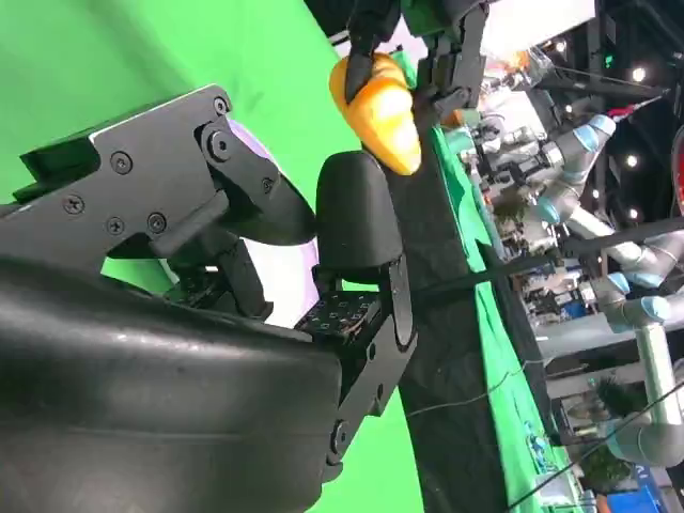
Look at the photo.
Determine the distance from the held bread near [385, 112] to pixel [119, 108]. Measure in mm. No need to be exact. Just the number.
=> 171
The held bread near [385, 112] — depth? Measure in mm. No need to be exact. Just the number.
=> 278
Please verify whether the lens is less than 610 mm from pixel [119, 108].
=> Yes.
